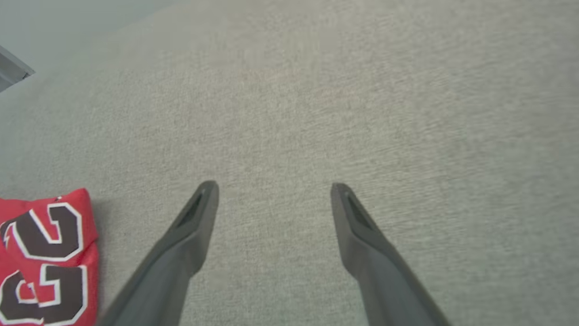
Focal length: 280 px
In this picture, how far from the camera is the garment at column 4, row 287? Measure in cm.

about 17.5 cm

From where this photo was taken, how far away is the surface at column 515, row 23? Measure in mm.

about 189 mm

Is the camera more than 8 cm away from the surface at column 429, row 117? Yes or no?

yes

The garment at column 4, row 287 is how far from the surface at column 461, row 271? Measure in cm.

about 28.7 cm

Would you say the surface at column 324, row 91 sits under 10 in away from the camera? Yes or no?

yes

